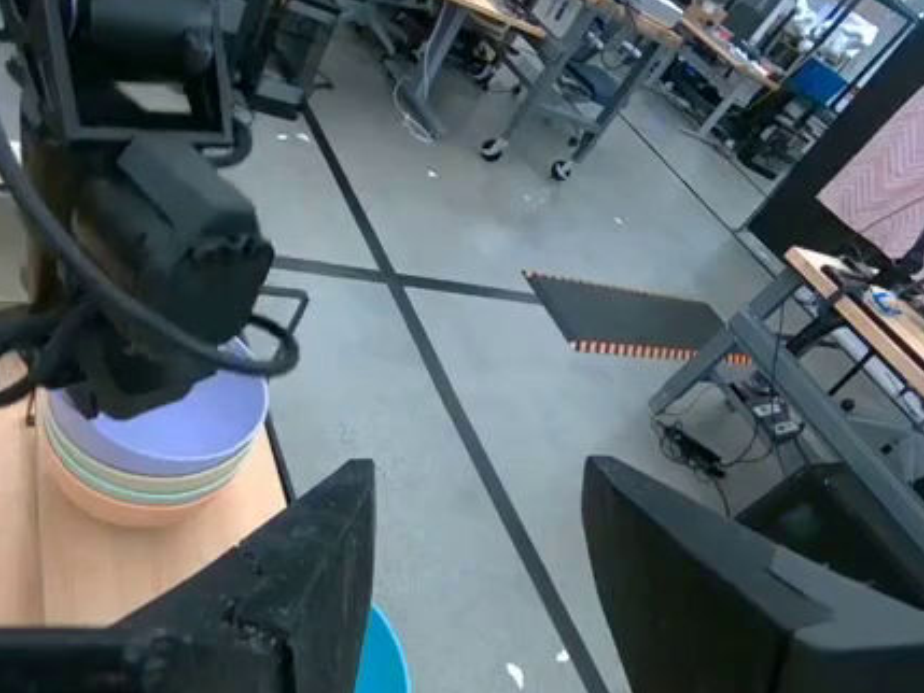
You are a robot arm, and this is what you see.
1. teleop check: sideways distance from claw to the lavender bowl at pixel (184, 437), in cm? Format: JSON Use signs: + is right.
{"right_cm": -16.6}
